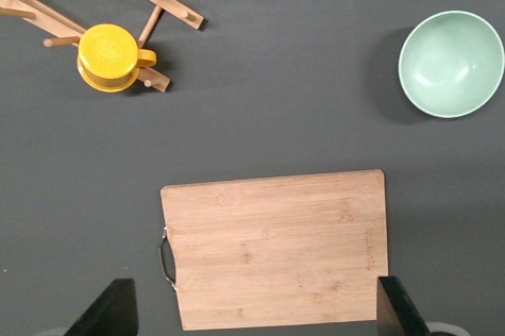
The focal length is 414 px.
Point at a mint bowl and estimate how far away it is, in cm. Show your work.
Location: (451, 64)
Endpoints: (451, 11), (451, 118)
Size in the image = 118 - 11 = 107 px
Real size ≈ 13.9 cm
Depth = focal length * real size / size in the image = 414 * 13.9 / 107 = 53.8 cm
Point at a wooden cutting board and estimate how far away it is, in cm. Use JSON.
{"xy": [276, 251], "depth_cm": 62.6}
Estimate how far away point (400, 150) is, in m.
0.60
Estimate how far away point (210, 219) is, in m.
0.62
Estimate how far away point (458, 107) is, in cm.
55.5
